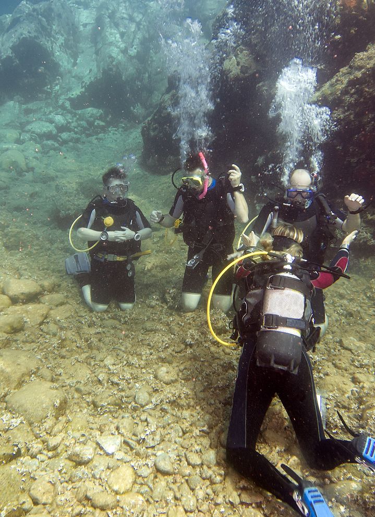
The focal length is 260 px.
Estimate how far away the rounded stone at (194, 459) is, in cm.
234.4
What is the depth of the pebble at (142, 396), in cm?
288.9
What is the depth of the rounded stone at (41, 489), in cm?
205.1
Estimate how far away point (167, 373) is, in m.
3.164
